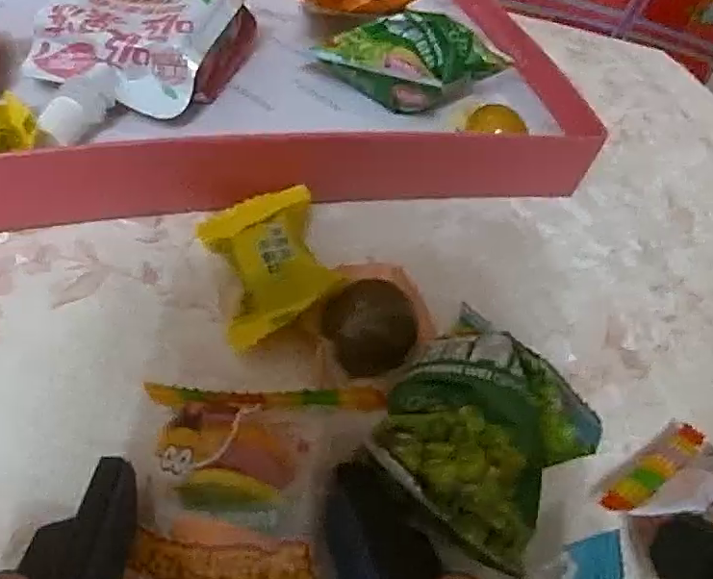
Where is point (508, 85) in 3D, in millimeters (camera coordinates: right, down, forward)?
(73, -93, 254)

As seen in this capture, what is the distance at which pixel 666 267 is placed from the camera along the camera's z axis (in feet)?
0.72

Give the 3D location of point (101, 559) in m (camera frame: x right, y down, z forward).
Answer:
(-0.038, 0.043, 0.079)

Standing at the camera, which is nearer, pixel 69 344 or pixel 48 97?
pixel 69 344

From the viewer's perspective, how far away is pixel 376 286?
15.3 centimetres

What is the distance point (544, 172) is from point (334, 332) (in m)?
0.11

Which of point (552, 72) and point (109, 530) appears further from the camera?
point (552, 72)

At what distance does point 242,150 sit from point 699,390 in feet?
0.57

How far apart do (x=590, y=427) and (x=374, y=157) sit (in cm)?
9.7

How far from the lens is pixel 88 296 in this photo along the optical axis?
143 millimetres

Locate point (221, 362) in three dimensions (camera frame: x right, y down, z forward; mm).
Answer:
(-33, 18, 143)

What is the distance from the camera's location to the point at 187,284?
15.4 cm

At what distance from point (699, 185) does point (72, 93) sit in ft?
0.96

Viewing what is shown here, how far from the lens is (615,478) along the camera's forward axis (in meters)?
0.15

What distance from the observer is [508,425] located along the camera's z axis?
0.388 ft

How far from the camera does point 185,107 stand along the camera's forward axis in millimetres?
181

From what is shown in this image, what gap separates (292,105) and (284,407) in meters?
0.13

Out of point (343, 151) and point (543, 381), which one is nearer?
point (543, 381)

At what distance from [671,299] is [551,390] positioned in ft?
0.38

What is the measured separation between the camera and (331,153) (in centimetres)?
16.5

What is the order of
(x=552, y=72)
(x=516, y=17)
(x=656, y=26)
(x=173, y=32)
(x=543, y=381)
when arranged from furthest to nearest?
1. (x=656, y=26)
2. (x=516, y=17)
3. (x=552, y=72)
4. (x=173, y=32)
5. (x=543, y=381)

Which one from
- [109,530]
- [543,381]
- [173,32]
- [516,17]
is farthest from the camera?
[516,17]

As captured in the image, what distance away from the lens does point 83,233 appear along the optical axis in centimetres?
15.5
